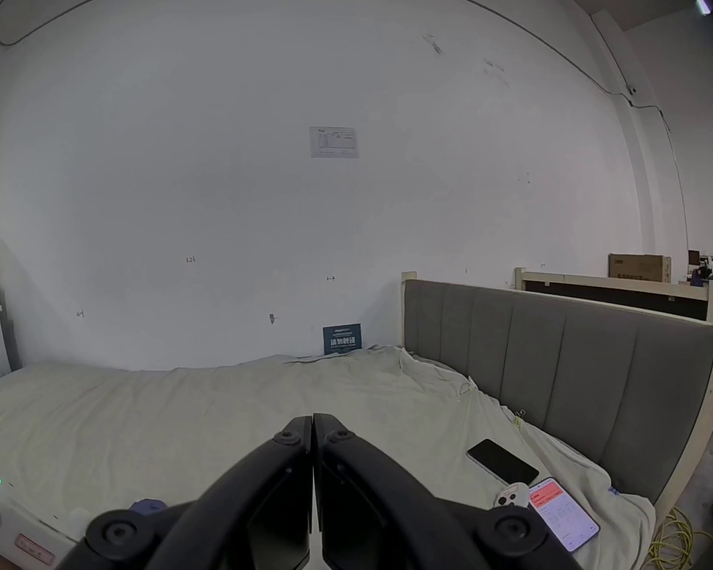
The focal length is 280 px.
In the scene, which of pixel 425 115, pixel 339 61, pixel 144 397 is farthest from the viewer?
pixel 425 115

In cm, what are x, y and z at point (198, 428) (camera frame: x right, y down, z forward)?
(-39.4, 36.7, 56.1)

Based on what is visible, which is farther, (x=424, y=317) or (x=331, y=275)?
(x=331, y=275)

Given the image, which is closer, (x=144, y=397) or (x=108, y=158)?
(x=144, y=397)

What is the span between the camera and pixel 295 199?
45.85 inches

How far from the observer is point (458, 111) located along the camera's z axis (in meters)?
1.398

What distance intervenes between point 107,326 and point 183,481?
1007mm

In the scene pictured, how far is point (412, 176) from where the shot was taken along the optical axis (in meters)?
1.326

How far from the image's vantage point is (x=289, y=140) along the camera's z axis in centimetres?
113.6

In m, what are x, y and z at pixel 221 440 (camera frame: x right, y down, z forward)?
(-0.305, 0.365, 0.525)

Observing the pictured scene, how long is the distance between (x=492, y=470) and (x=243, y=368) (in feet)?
3.104

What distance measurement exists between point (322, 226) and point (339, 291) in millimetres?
301

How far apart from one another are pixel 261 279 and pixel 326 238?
34.0 centimetres

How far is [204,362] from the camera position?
107.4 centimetres

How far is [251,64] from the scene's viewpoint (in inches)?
40.86

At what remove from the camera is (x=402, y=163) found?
1307 millimetres

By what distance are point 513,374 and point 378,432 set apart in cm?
35.2

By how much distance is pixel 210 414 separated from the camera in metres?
0.633

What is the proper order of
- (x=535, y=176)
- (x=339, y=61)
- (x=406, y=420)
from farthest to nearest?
(x=535, y=176) → (x=339, y=61) → (x=406, y=420)

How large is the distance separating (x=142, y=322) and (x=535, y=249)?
230.1 cm

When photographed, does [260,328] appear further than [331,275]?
No

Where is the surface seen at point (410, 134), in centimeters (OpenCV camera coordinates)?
(29.9, -78.2, 131.1)

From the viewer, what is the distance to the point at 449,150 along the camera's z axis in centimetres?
138.7
